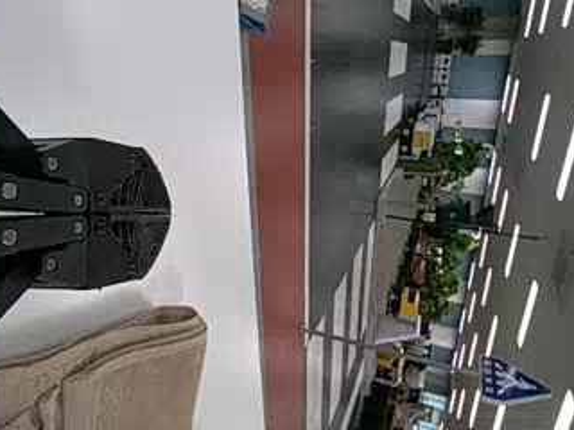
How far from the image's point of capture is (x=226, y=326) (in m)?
0.546

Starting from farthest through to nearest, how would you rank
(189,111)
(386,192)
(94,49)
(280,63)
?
(386,192), (280,63), (189,111), (94,49)

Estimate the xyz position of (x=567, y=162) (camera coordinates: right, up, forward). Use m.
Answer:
(4.071, 0.768, 5.446)

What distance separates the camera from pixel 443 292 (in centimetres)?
1062.3

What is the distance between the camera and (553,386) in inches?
186.39

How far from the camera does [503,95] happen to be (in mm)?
13092

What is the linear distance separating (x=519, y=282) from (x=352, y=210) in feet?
14.606

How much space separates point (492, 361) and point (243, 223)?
3.380 meters

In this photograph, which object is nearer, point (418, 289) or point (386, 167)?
point (386, 167)

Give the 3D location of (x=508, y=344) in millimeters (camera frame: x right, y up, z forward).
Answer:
(4307, -2530, 7365)

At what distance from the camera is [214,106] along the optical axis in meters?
0.444

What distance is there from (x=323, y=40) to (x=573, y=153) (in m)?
4.272

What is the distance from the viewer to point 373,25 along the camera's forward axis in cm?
485.0

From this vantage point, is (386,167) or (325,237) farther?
(386,167)

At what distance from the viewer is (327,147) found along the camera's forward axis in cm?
381.8

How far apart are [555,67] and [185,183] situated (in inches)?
347.82

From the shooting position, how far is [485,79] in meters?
13.201
